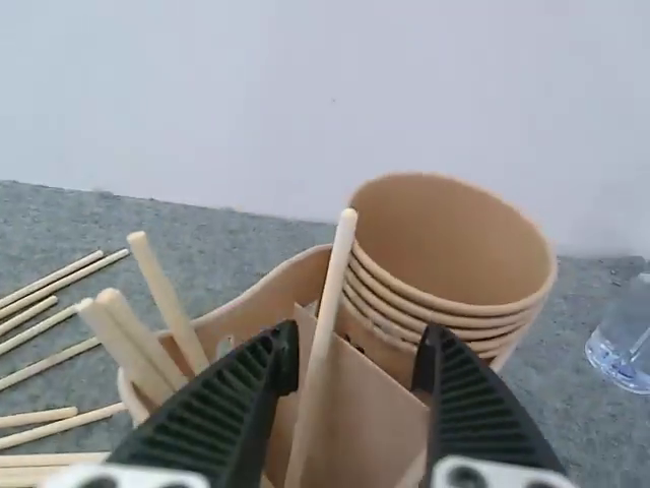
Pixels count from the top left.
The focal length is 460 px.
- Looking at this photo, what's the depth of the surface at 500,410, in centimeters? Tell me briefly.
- Looking through the camera, the surface at 500,410 is about 9.0 cm away.
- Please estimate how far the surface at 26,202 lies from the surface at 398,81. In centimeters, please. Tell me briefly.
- The surface at 26,202 and the surface at 398,81 are 33.9 cm apart.
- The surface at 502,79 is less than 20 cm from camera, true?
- no
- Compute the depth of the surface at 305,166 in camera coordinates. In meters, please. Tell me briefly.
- The distance from the camera to the surface at 305,166 is 0.452 m.
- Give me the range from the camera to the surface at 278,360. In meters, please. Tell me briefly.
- The estimated depth of the surface at 278,360 from the camera is 0.114 m.
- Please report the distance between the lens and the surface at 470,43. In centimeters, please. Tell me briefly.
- In this image, the depth of the surface at 470,43 is roughly 38.0 cm.
